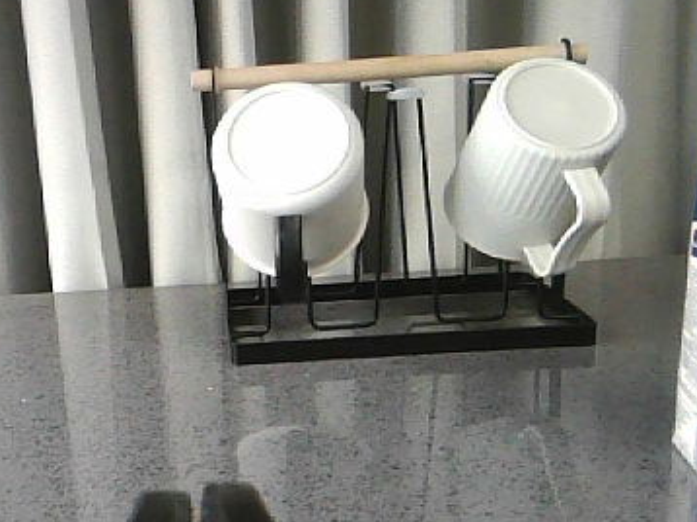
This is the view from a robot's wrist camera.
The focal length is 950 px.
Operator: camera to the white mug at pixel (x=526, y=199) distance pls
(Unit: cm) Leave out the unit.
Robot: 54.9
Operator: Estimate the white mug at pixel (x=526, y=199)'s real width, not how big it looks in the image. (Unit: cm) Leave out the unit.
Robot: 8.4
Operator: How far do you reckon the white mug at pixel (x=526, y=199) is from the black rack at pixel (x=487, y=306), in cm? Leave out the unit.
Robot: 12.8
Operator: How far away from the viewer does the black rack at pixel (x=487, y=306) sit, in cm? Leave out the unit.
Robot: 66.2
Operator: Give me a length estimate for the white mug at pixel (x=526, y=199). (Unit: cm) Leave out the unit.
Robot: 12.0
